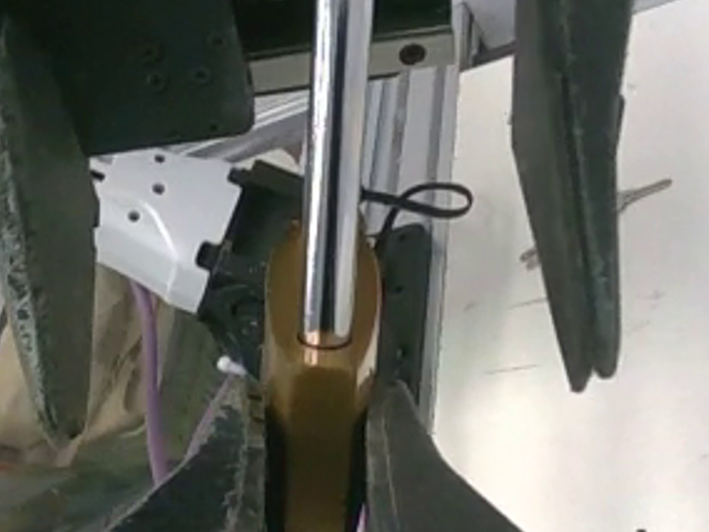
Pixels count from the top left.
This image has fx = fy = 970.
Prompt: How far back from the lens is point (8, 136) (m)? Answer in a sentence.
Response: From the lens, point (8, 136) is about 0.165 metres away.

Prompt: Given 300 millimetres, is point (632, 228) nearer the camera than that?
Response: nope

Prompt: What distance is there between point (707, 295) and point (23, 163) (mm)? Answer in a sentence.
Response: The Euclidean distance from point (707, 295) to point (23, 163) measures 394 millimetres.

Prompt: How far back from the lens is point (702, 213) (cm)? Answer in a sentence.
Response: In this image, the depth of point (702, 213) is roughly 51.3 centimetres.

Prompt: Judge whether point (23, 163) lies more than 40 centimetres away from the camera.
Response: nope

